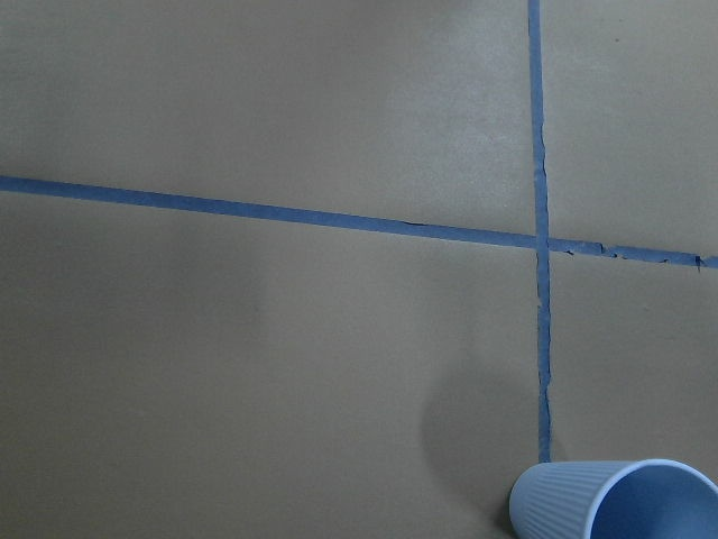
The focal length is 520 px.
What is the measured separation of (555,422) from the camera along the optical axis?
353mm

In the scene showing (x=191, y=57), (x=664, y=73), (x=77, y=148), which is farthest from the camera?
(x=664, y=73)

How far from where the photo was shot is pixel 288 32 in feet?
1.277

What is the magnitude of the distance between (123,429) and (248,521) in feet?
0.304

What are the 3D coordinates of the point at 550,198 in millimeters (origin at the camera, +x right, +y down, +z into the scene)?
(143, -56, 390)

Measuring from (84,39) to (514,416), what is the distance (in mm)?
394

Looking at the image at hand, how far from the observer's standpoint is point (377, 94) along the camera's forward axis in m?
0.388

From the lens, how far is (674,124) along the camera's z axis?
1.386ft

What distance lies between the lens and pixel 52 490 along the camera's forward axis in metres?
0.300

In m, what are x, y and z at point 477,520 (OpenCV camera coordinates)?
(0.075, 0.157, 0.331)

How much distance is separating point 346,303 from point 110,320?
14.8 cm

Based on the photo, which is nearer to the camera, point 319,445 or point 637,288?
point 319,445

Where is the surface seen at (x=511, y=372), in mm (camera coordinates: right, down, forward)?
(103, 68, 356)

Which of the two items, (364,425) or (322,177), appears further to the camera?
(322,177)

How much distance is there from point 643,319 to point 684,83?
21.0 cm

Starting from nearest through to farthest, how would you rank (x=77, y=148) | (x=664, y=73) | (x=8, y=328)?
(x=8, y=328)
(x=77, y=148)
(x=664, y=73)

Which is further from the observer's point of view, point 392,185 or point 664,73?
point 664,73

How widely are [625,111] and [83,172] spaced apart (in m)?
0.407

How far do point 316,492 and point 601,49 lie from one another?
0.405 m

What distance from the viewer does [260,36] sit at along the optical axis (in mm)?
385

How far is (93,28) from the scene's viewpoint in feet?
1.204

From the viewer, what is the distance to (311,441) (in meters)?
0.327

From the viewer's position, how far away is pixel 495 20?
41.9 cm
